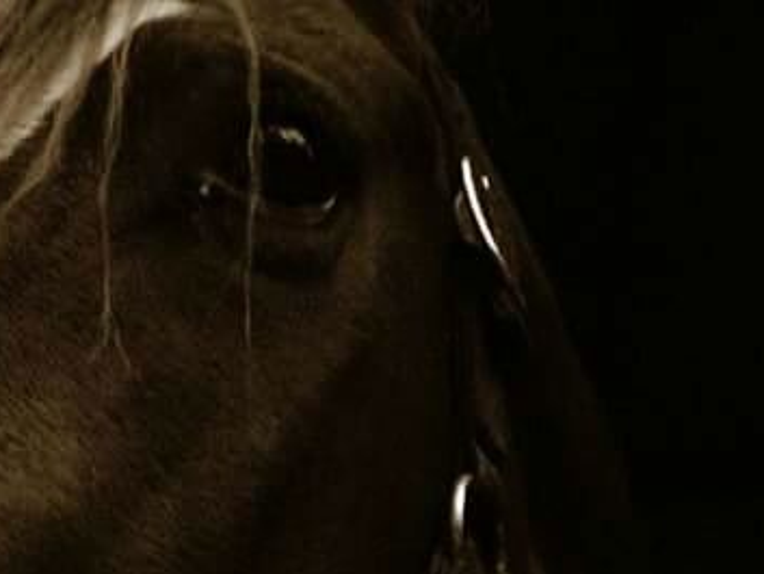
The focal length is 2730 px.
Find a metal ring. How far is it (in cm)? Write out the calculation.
Pixel: (459, 512)
Edges: (453, 553), (464, 475)
Apparent size = √((464 − 453)² + (553 − 475)²) = 79 px
Real size ≈ 3.0 cm
Depth = focal length × real size / apparent size = 2730 × 3.0 / 79 = 103.7 cm
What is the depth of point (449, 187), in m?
1.108
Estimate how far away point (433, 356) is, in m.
1.071
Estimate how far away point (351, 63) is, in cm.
106.2
